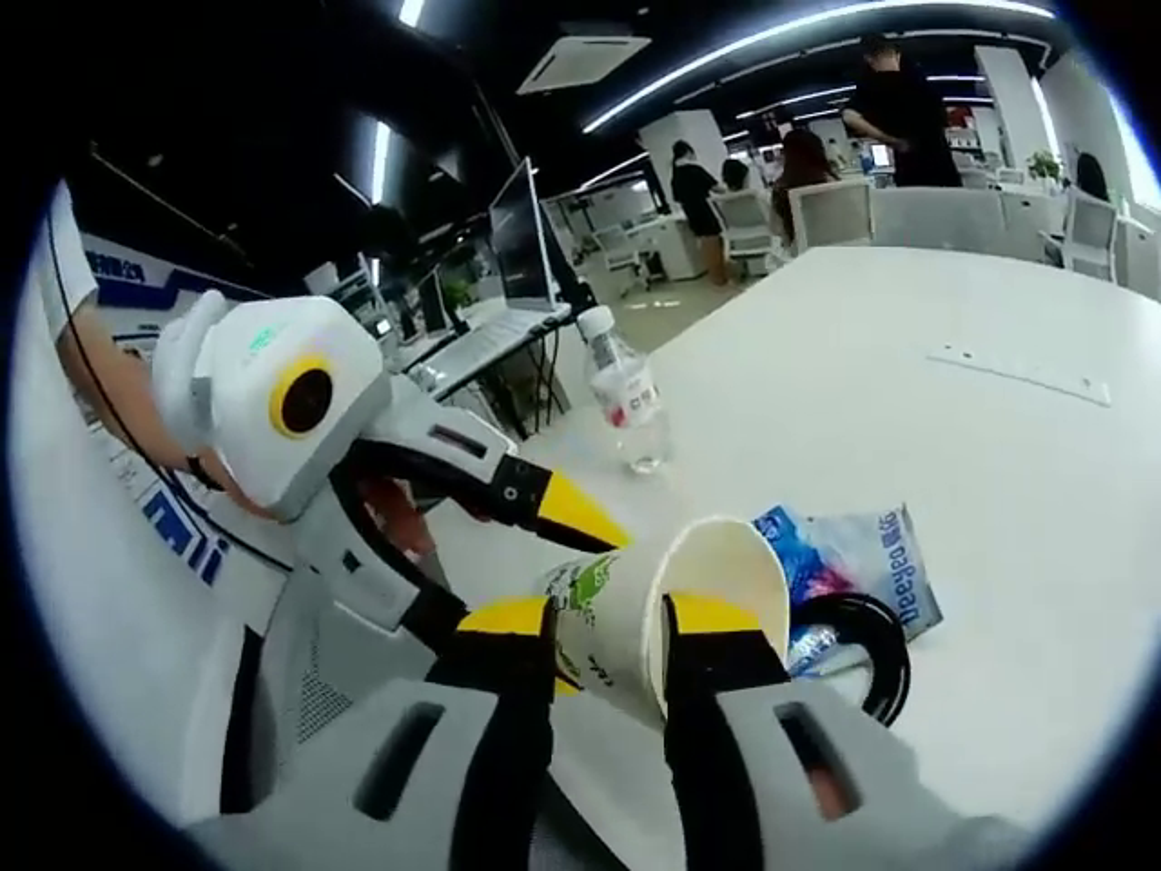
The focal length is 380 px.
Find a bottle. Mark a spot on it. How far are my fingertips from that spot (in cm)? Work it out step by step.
Where the fingertips would meet: at (630, 580), depth ≈ 12.8 cm
Bottle: at (619, 372), depth ≈ 34.7 cm
Ahead = object depth − fingertip depth = 34.7 − 12.8 = 21.9 cm
Right of the fingertips ≈ 0.8 cm
Down from the fingertips ≈ -10.2 cm
Straight-line distance = √(ahead² + right² + down²) = √(21.9² + 0.8² + (-10.2)²) = 24.2 cm
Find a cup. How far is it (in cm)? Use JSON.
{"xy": [610, 652], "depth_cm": 9.2}
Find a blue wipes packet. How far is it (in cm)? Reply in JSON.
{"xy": [844, 552], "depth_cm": 21.7}
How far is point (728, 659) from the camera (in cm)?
6.3
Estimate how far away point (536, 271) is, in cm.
57.3
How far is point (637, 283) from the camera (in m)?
4.468
